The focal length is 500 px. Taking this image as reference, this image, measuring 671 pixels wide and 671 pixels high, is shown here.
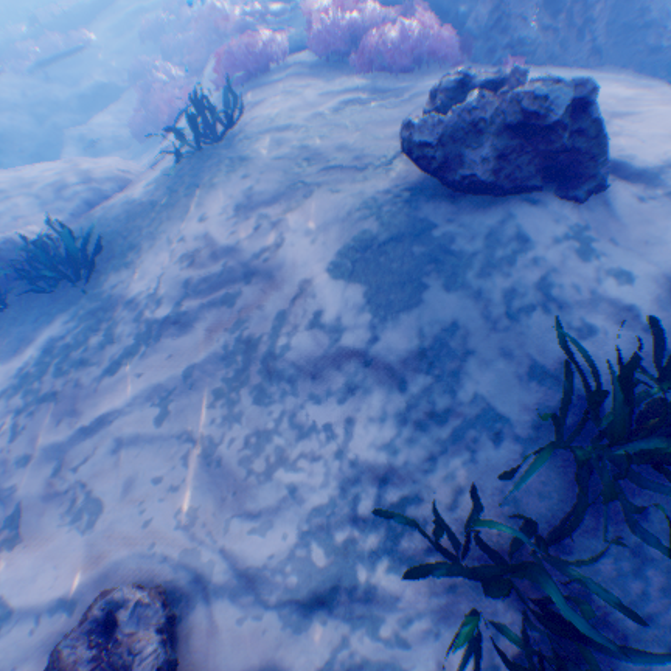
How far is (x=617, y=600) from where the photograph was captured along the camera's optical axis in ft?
11.3

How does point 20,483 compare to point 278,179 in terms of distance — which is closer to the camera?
point 20,483

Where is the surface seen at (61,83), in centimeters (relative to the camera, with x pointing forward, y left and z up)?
(1971, 1044, 959)

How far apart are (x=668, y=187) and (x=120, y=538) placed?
21.5 feet

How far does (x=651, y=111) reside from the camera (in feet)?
20.6

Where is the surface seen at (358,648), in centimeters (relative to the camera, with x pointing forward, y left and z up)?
(364, -17, -236)

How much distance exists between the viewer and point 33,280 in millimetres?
7590

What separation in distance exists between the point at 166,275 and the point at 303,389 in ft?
8.45

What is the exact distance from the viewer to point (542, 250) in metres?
4.82

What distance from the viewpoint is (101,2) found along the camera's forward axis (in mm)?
22718

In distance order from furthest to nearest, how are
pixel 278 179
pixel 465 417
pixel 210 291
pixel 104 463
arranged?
pixel 278 179 → pixel 210 291 → pixel 104 463 → pixel 465 417

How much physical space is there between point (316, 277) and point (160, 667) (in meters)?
3.60

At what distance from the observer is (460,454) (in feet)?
13.7

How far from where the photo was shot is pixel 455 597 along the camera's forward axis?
12.2ft

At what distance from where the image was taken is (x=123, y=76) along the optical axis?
19.5 m

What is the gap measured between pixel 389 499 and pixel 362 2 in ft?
31.7

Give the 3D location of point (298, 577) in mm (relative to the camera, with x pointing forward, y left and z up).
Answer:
(3987, 292, -1979)

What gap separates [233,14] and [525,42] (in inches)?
305

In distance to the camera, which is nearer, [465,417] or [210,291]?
[465,417]

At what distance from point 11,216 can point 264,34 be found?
594 centimetres

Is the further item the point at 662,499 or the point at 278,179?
the point at 278,179

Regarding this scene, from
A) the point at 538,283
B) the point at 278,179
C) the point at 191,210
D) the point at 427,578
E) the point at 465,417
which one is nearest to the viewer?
the point at 427,578

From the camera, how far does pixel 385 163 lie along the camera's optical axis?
5.88 meters
